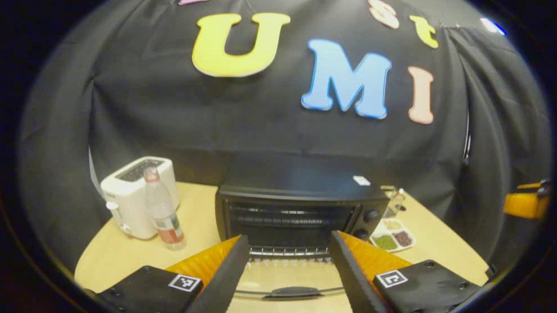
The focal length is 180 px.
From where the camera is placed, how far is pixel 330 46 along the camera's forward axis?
1.685 ft

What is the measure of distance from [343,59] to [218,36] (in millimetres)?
458

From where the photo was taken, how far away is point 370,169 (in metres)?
0.668

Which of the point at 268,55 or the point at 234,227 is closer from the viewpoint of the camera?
the point at 234,227

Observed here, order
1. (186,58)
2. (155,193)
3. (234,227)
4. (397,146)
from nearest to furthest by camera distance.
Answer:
(155,193), (234,227), (186,58), (397,146)

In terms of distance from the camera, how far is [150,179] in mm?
271

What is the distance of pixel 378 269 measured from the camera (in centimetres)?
7.3

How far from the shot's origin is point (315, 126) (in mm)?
605

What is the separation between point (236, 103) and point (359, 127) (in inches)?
17.44

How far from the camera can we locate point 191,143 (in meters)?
0.588

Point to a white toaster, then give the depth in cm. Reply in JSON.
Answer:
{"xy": [135, 196], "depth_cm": 29.5}

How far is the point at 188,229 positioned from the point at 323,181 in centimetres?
38.7

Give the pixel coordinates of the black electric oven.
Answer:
(295, 213)

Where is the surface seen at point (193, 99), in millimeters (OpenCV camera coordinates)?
(-290, -219, 534)

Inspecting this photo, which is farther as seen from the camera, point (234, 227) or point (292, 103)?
point (292, 103)

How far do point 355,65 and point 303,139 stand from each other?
14.97 inches

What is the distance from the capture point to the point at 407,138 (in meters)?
0.625

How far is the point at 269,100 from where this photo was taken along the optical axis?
0.565 metres

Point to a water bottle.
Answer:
(163, 219)

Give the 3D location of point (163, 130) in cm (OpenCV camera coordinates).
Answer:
(-42.3, -10.8, 55.6)
